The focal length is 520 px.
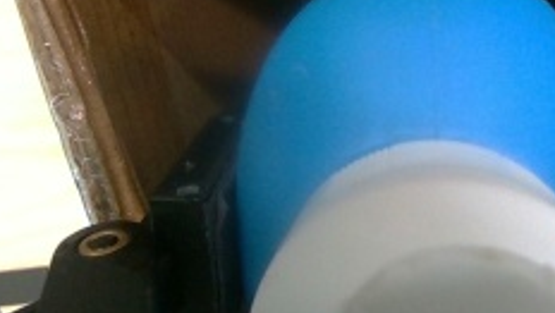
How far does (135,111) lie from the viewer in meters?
0.095

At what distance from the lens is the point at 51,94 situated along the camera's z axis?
0.265ft

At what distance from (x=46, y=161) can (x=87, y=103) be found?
24.2 cm

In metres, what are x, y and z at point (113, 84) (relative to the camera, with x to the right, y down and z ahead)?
(-0.026, -0.012, 0.089)

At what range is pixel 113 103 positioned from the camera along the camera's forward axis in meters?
0.089

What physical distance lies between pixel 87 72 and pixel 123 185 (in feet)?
0.066

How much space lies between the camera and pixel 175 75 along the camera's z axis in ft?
0.318

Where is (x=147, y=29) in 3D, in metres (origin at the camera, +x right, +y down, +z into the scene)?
(-0.024, -0.024, 0.101)

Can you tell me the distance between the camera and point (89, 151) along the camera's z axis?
0.085 metres

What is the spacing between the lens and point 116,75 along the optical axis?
9.0cm

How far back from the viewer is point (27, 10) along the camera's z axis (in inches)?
3.04

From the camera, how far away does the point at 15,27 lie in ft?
0.945

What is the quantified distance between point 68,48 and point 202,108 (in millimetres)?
26

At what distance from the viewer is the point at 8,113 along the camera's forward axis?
305 mm

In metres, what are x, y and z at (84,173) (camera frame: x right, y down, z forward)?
(-0.029, 0.002, 0.085)
